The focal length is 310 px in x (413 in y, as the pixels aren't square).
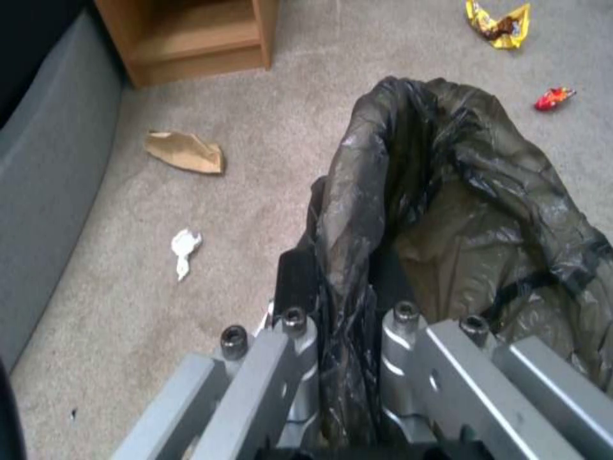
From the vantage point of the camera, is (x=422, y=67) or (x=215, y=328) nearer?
(x=215, y=328)

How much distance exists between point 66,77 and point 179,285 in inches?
16.77

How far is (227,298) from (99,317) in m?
0.242

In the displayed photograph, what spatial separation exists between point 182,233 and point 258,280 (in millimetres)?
178

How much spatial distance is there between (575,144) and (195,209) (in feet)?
2.429

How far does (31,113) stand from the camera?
0.582m

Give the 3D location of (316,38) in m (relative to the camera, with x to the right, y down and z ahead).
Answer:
(0.033, -0.423, 0.900)

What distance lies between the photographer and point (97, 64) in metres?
0.758

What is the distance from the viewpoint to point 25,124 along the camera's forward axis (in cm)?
56.9

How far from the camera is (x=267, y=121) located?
753 millimetres

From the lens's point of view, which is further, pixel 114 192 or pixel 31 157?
pixel 114 192

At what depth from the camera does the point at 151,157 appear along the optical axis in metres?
0.748

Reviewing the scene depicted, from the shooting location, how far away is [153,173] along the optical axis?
0.720m

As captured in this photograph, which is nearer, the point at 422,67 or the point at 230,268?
the point at 230,268

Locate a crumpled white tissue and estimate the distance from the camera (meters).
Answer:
[185,246], 0.604 meters

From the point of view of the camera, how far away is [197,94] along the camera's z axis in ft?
2.766

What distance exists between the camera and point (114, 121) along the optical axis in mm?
799

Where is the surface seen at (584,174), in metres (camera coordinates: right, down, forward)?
(0.492, -0.081, 0.550)
